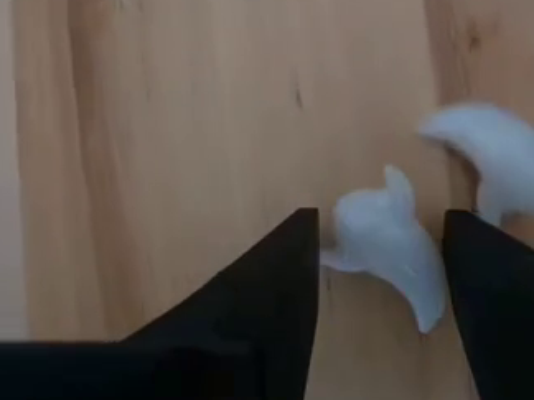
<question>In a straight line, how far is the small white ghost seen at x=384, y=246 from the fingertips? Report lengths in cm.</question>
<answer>The fingertips are 0.3 centimeters from the small white ghost seen at x=384, y=246.</answer>
